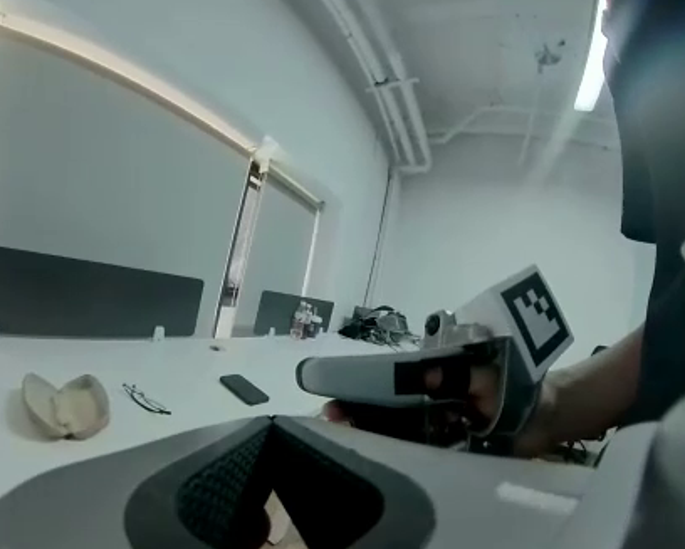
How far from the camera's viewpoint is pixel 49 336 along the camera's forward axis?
38.6cm

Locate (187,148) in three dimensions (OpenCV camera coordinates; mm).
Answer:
(-635, -567, 903)

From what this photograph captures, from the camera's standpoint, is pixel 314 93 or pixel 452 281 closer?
pixel 314 93

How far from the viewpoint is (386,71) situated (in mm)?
1848

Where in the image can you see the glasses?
(145,398)

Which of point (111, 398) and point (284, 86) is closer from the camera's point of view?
point (111, 398)

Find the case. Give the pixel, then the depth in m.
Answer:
(66, 405), 0.222 m

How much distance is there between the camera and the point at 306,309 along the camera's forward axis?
1469mm

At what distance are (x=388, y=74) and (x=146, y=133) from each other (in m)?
1.961

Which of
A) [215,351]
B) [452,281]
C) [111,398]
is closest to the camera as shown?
[111,398]

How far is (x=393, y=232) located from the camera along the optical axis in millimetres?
3163

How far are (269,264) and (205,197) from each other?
0.624 m

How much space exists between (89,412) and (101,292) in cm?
45.1

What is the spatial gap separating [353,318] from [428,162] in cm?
211.3

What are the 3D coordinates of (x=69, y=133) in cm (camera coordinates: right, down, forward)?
(-83.7, -50.5, 46.8)

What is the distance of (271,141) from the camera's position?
4.039 ft

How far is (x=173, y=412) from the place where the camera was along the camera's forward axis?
0.381m

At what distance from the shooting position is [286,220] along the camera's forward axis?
1667 mm

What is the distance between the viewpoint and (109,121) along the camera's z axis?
588mm
